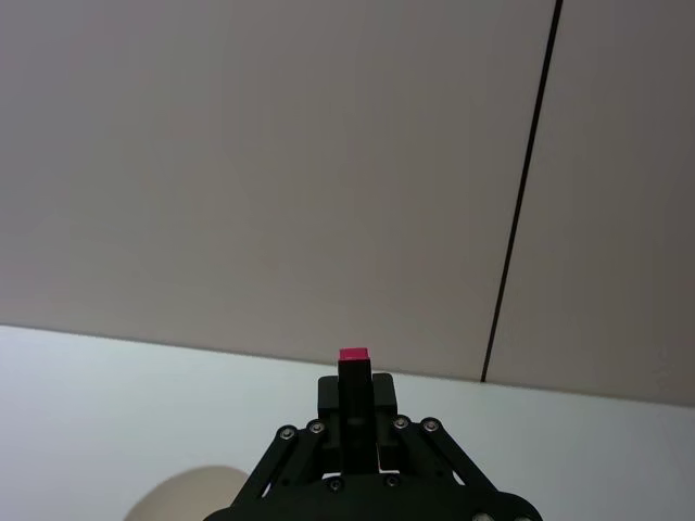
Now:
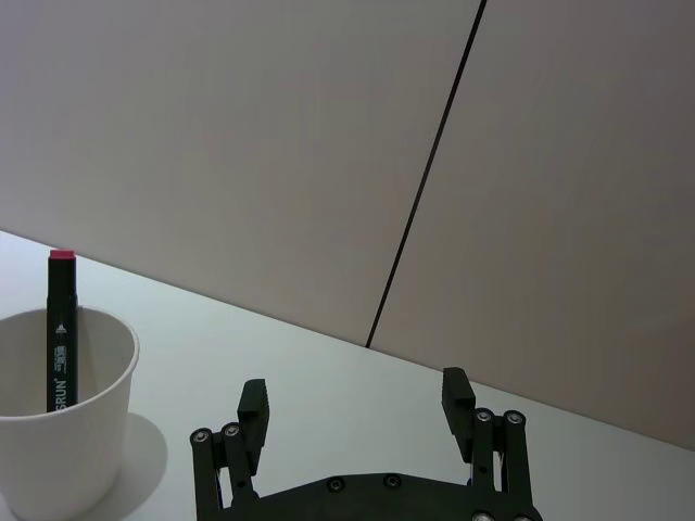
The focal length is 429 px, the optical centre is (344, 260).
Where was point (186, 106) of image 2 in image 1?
[212, 144]
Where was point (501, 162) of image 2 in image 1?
[605, 111]
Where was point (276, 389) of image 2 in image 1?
hidden
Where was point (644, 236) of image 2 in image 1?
out of view
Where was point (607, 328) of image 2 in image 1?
out of view
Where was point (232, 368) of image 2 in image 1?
hidden
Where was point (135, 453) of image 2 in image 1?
out of view
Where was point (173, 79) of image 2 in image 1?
[189, 119]
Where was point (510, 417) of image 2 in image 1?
on the gripper
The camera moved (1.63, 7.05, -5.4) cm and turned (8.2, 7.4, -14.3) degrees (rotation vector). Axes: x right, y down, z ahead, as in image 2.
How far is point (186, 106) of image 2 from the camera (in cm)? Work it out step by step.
In image 1: (212, 144)
Lens distortion: small
Without the rotation = (212, 144) rotated by (-8.2, -7.4, 14.3) degrees = (181, 168)
Disparity in y = 168 - 106 = 62 px
Pixels from centre = 168 - 260 = -92 px
Depth = (focal length * move down - pixels from centre * move ahead) / disparity = (429 * 7.05 - (-92) * (-5.4)) / 62 = (3024.45 - 496.8) / 62 = 2527.65 / 62 = 40.8 cm
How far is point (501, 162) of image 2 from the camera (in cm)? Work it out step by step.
In image 1: (605, 111)
Lens distortion: small
Without the rotation = (605, 111) rotated by (-8.2, -7.4, 14.3) degrees = (547, 239)
Disparity in y = 239 - 162 = 77 px
Pixels from centre = 239 - 260 = -21 px
Depth = (focal length * move down - pixels from centre * move ahead) / disparity = (429 * 7.05 - (-21) * (-5.4)) / 77 = (3024.45 - 113.4) / 77 = 2911.05 / 77 = 37.8 cm
